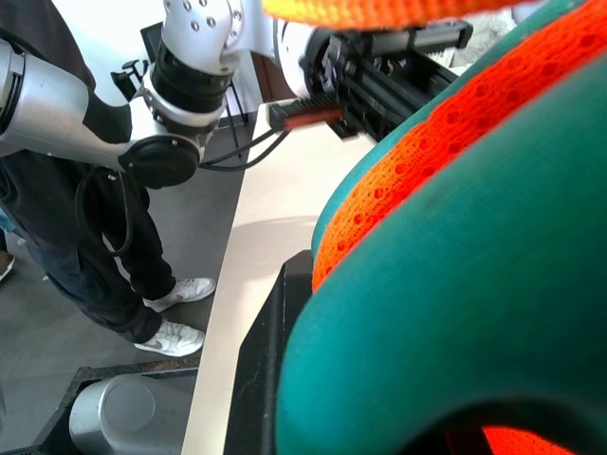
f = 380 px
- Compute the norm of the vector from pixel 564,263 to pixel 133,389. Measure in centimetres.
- 40.7 cm
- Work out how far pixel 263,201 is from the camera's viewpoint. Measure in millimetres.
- 455 mm
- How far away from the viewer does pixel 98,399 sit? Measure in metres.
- 0.340 m
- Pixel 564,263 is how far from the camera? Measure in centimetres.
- 4.9 cm
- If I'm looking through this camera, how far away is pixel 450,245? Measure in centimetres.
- 5.3 cm
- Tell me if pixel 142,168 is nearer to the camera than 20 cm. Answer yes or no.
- No
